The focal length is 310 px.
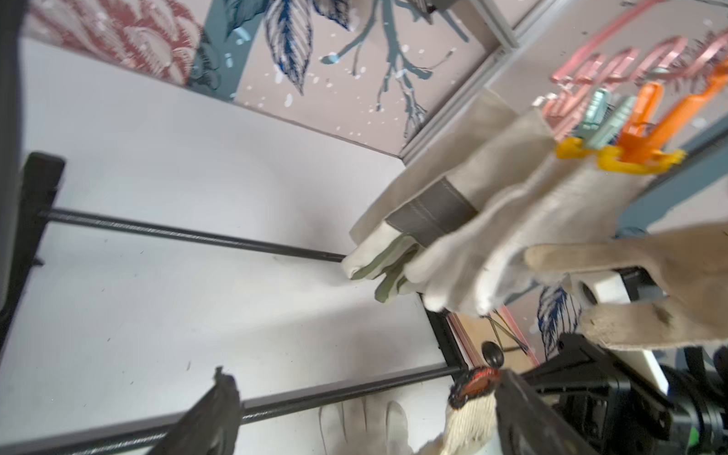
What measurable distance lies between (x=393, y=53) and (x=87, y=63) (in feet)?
1.882

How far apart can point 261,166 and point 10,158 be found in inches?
15.65

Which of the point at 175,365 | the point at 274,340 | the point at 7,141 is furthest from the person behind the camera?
the point at 274,340

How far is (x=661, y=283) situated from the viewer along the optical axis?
0.201 metres

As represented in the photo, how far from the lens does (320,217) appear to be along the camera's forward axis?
0.557 m

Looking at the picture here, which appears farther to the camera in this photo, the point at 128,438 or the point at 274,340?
the point at 274,340

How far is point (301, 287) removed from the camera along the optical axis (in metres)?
0.444

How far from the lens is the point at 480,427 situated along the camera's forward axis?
265 mm

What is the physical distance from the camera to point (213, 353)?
32.6 cm

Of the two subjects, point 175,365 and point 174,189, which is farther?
point 174,189

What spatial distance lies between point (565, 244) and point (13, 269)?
1.398 ft

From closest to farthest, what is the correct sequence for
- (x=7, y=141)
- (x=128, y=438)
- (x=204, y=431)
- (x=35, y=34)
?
(x=204, y=431), (x=7, y=141), (x=128, y=438), (x=35, y=34)

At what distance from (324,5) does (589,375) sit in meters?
0.645

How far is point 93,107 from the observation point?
38.5 centimetres

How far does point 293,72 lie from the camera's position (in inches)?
25.13

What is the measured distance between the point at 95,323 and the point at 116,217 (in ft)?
0.361

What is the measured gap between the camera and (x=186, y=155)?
0.437m

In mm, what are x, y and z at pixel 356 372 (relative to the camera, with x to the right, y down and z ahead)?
(-10, 183, 427)

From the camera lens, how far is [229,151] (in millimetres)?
497

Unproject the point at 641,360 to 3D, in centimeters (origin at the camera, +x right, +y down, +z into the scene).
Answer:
(20.9, 9.3, 23.5)

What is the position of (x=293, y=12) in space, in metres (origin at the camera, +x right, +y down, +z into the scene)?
(-0.129, -0.371, 0.547)

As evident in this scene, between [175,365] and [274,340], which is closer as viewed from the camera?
[175,365]

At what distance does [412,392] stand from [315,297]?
197 mm
